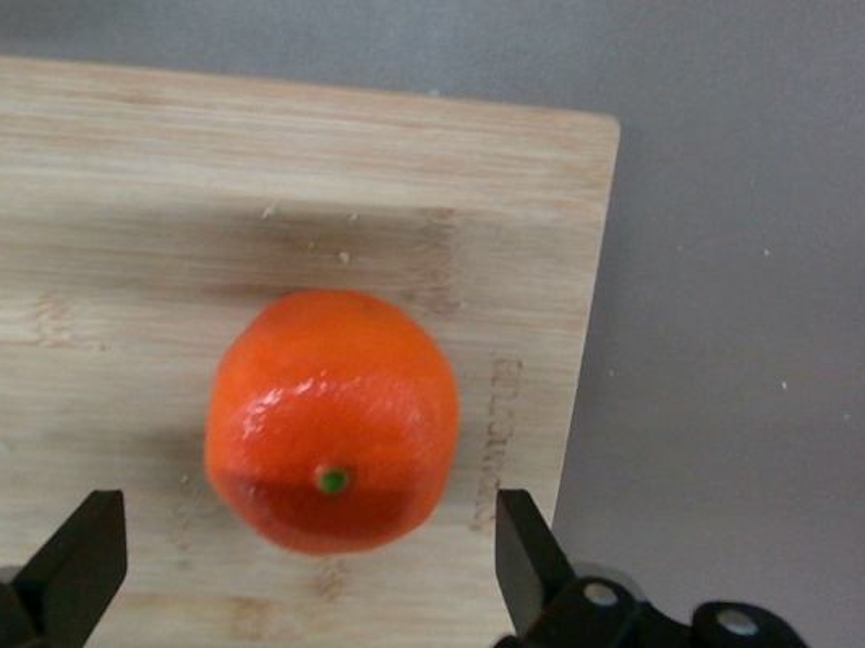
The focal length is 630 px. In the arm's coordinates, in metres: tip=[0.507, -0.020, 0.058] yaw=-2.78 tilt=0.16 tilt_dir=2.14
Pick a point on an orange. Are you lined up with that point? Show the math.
Orange: pixel (334, 420)
Going straight down, the gripper lands at: (312, 503)
Offset right in the image ≈ 0.007 m
Offset up in the image ≈ 0.024 m
Image right, in the arm's axes = (cos(yaw), sin(yaw)) = (cos(-2.78), sin(-2.78)) = (-0.935, -0.354)
Image up, in the arm's axes = (-sin(yaw), cos(yaw)) = (0.354, -0.935)
Move = offset right · image right + offset up · image up = 0.007 · (-0.935, -0.354) + 0.024 · (0.354, -0.935) = (0.002, -0.025) m
New position = tip + move = (0.507, -0.020) + (0.002, -0.025) = (0.509, -0.045) m
Distance to move = √(0.002² + (-0.025)²) = 0.025 m
Lined up (within 0.02 m)? 0.025 ≥ 0.02, so no
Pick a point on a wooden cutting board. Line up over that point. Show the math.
Wooden cutting board: pixel (89, 222)
Going straight down, the gripper lands at: (312, 503)
Offset right in the image ≈ -0.070 m
Offset up in the image ≈ 0.067 m
Image right, in the arm's axes = (cos(yaw), sin(yaw)) = (cos(-2.78), sin(-2.78)) = (-0.935, -0.354)
Image up, in the arm's axes = (-sin(yaw), cos(yaw)) = (0.354, -0.935)
Move = offset right · image right + offset up · image up = -0.070 · (-0.935, -0.354) + 0.067 · (0.354, -0.935) = (0.089, -0.038) m
New position = tip + move = (0.507, -0.020) + (0.089, -0.038) = (0.596, -0.058) m
Distance to move = √(0.089² + (-0.038)²) = 0.097 m
Lined up already (within 0.02 m)? 0.097 ≥ 0.02, so no
